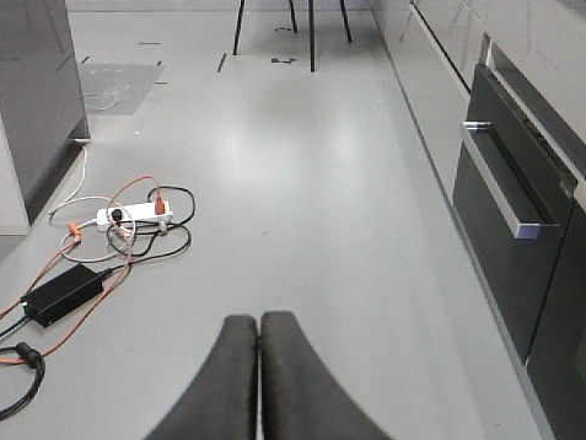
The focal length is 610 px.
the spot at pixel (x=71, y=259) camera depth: 1.64 metres
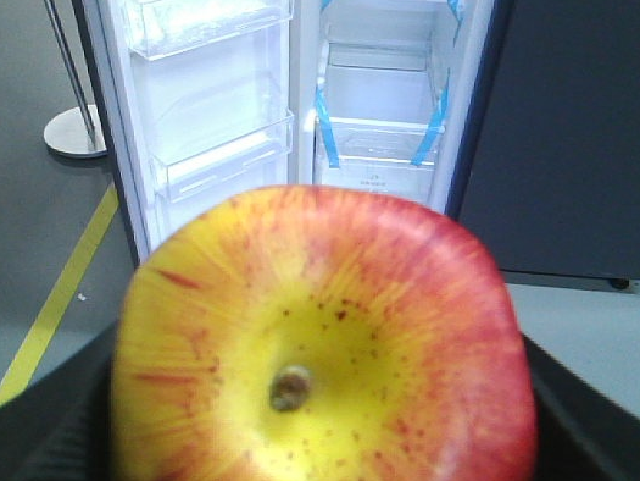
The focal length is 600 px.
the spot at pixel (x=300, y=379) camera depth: 0.09 metres
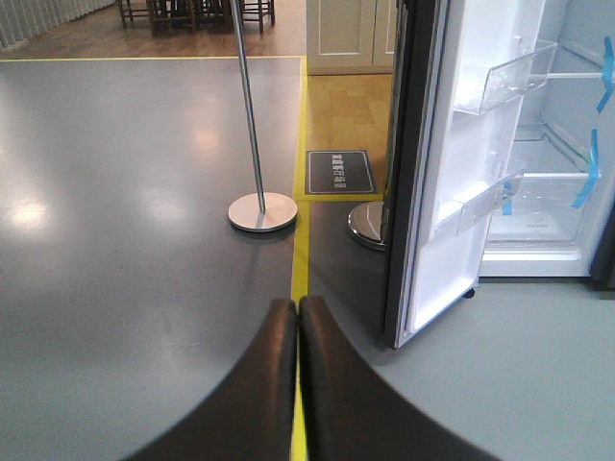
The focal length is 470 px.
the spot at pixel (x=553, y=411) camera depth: 1.18 metres
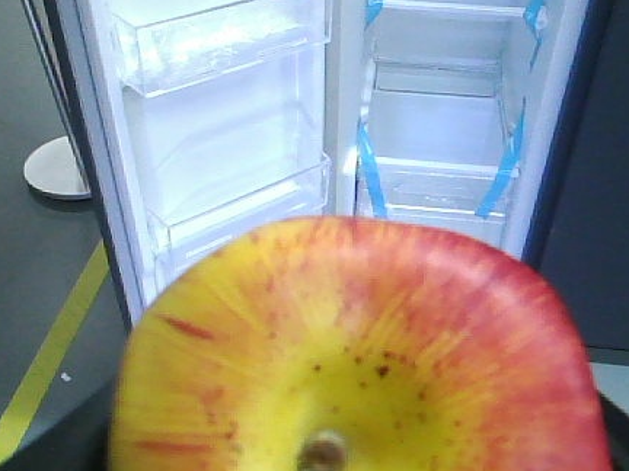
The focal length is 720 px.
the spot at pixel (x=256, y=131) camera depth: 1.06 metres
